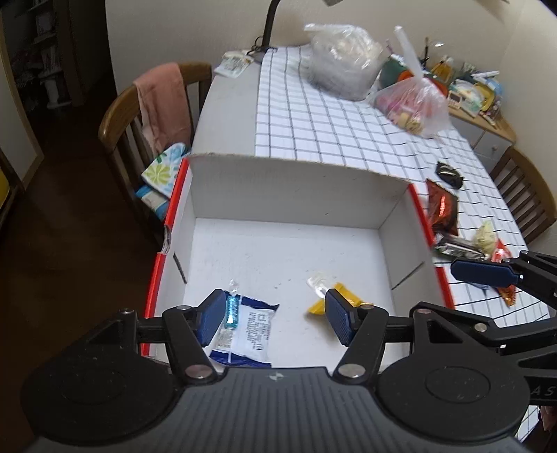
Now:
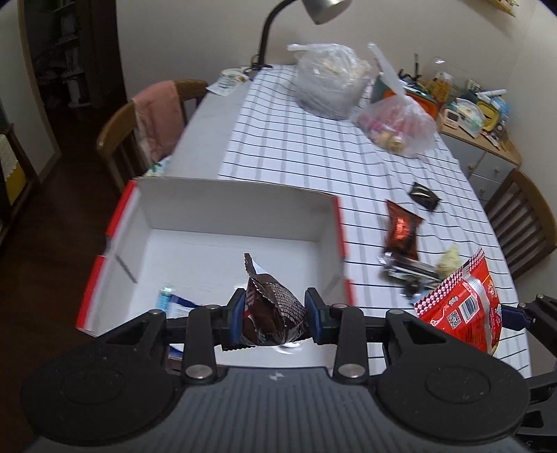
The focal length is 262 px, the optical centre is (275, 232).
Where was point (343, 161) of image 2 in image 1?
[372, 141]
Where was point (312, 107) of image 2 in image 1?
[327, 88]
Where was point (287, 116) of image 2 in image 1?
[305, 98]
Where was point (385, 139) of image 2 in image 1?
[404, 120]
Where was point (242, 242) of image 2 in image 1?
[300, 228]
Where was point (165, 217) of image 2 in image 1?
[212, 207]
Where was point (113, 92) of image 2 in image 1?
[93, 88]
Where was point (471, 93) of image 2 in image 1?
[468, 74]
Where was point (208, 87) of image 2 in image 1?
[214, 69]
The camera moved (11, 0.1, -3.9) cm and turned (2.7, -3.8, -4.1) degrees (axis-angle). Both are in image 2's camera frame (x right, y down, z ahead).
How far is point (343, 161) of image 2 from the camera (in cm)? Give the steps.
Same point in image 1: (372, 141)
Lens distortion: too large to triangulate
Estimated depth ≈ 56.7 cm
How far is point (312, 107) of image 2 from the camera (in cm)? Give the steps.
Same point in image 1: (327, 88)
Lens distortion: too large to triangulate
Estimated depth ≈ 67.9 cm
